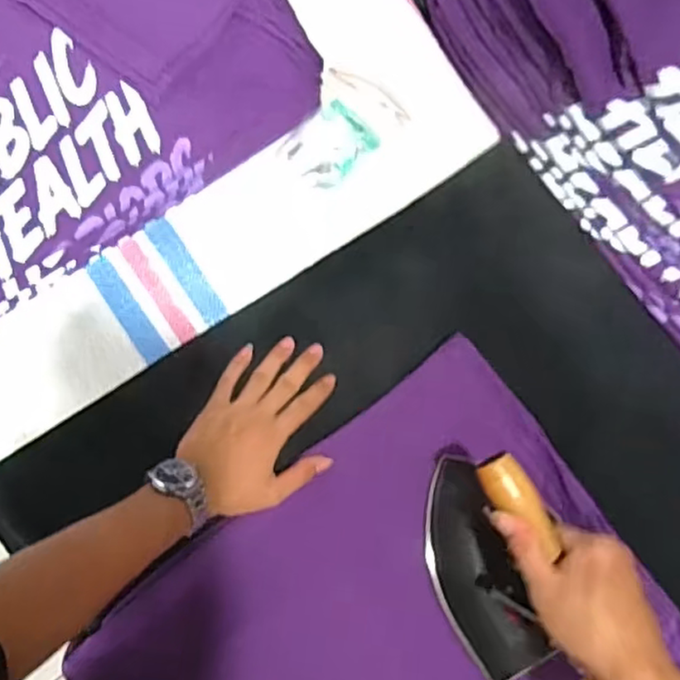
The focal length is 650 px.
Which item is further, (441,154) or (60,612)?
(441,154)

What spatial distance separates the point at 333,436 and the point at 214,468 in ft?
0.391

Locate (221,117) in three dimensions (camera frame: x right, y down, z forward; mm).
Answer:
(-113, -199, 603)

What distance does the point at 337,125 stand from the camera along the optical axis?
2.210 ft

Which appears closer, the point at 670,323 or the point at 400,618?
the point at 400,618

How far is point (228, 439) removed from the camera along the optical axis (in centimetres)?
57.9

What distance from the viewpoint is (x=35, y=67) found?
0.582 meters

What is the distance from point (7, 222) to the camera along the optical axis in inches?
21.76

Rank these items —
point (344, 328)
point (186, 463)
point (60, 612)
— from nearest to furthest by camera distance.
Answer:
point (60, 612)
point (186, 463)
point (344, 328)

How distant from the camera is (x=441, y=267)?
0.642 meters

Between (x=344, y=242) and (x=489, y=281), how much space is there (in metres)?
0.140

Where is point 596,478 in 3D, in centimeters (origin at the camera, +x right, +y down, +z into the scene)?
(24.8, 14.2, 68.2)

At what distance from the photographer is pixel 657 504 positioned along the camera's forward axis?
697mm

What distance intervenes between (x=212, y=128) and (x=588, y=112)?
13.28 inches

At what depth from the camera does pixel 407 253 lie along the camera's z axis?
642 mm

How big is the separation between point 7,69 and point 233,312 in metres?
0.299

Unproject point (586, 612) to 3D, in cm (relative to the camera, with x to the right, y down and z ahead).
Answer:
(16.9, 19.5, 47.2)

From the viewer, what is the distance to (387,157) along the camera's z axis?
26.77 inches

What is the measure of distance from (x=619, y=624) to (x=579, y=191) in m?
0.407

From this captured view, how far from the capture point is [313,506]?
23.89 inches

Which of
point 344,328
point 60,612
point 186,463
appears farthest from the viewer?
point 344,328

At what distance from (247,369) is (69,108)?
28.9 centimetres

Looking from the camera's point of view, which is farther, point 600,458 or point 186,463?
point 600,458
